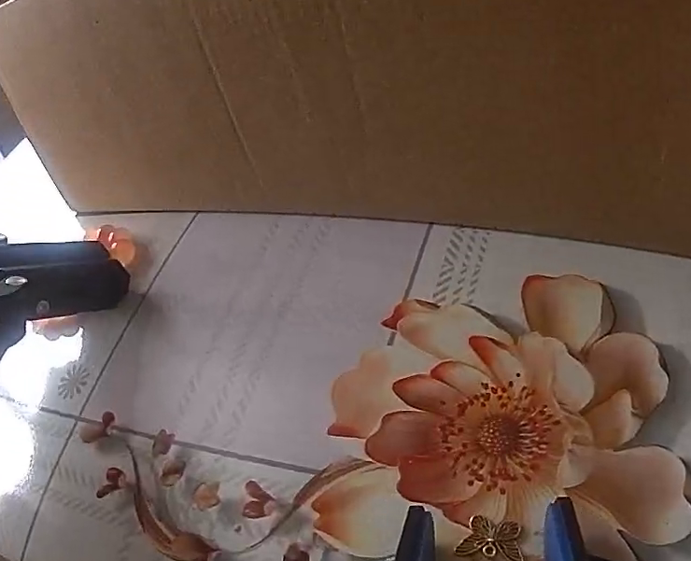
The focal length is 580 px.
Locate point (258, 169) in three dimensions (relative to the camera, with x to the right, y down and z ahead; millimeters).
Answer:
(-32, -39, 200)

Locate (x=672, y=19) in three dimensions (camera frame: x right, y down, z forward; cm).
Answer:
(6.9, -6.4, 10.7)

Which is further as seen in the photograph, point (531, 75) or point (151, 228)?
point (151, 228)

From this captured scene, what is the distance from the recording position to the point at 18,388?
194mm

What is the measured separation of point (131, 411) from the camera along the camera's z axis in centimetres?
17.1

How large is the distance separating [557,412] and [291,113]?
11.8 centimetres

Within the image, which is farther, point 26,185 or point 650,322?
point 26,185

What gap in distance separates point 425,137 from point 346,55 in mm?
34

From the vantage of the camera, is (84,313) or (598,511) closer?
(598,511)

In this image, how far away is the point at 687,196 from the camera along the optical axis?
14.1 cm

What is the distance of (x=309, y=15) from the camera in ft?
0.474

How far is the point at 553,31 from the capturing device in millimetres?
123

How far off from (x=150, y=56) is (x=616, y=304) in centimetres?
16.7

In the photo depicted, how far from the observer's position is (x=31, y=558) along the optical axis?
0.144 m

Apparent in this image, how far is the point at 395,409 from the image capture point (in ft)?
0.482

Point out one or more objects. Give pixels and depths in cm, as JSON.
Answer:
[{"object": "printed flower", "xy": [501, 421], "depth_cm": 13.7}, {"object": "small gold butterfly charm", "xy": [492, 539], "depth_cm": 11.6}]

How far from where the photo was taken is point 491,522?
11.9 cm

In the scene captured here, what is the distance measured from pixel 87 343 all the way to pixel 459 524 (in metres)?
0.150
